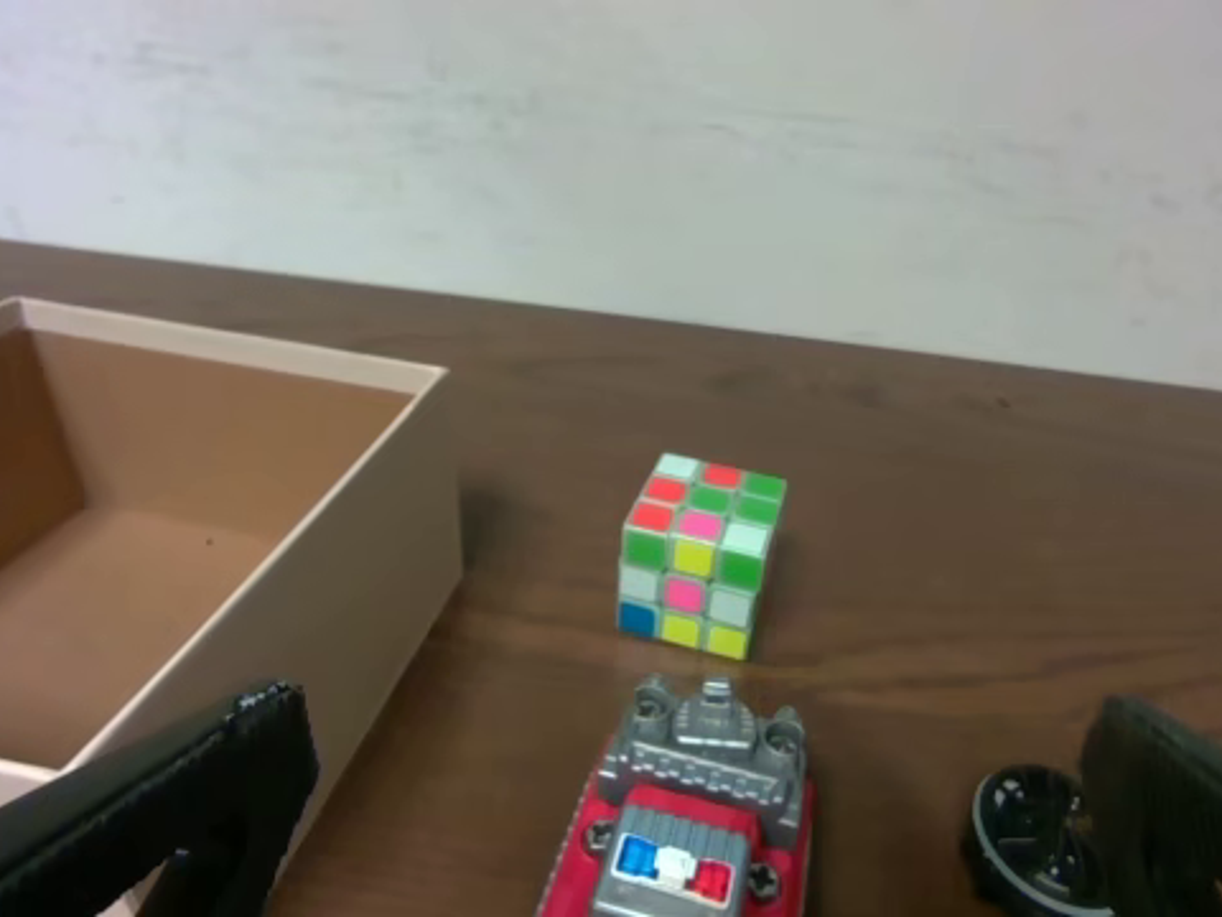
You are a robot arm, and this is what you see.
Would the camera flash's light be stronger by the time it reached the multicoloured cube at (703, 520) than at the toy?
No.
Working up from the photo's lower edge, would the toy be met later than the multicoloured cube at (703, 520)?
No.
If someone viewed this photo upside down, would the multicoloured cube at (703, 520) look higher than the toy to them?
No.
